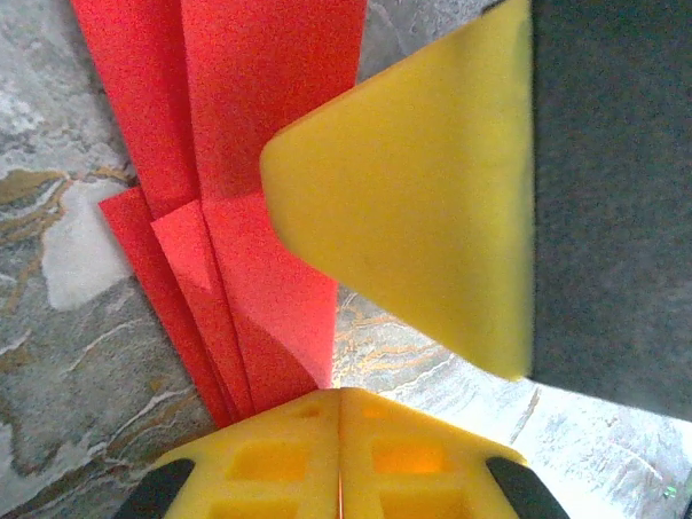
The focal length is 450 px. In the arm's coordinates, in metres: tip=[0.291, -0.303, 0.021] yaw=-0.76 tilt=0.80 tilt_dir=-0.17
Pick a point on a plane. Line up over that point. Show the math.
Plane: at (262, 95)
Where the gripper would land: (320, 405)
Error right in the image ≈ -0.019 m
Error up in the image ≈ 0.062 m
Image right, in the arm's axes = (cos(yaw), sin(yaw)) = (cos(-0.76), sin(-0.76)) = (0.725, -0.689)
Image up, in the arm's axes = (-sin(yaw), cos(yaw)) = (0.689, 0.725)
Move = error right × image right + error up × image up = -0.019 × (0.725, -0.689) + 0.062 × (0.689, 0.725) = (0.029, 0.058) m
Target = tip + move = (0.291, -0.303) + (0.029, 0.058) = (0.320, -0.245) m
Distance to move = √(0.029² + 0.058²) = 0.065 m
Lined up before the move (within 0.02 m)? 0.065 ≥ 0.02, so no
